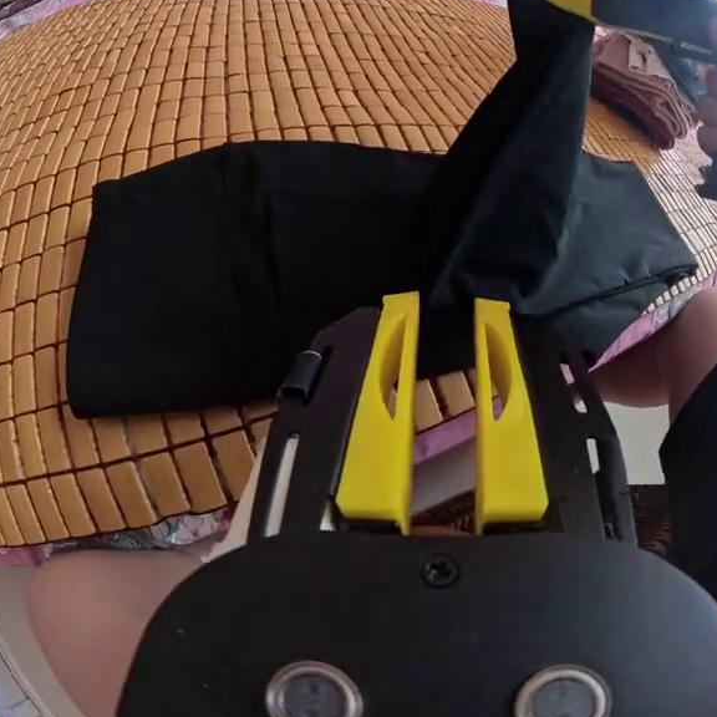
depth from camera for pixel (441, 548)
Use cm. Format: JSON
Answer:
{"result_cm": 5.4}
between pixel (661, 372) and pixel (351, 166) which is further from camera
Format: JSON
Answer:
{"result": "pixel (661, 372)"}
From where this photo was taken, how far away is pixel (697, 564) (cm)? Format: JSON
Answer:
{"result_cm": 17.5}
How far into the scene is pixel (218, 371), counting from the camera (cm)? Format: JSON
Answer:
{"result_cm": 21.0}
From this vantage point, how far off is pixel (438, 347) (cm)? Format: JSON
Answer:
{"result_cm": 24.1}
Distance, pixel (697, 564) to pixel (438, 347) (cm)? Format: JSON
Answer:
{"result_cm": 29.5}
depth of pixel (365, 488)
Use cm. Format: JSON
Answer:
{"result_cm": 7.1}
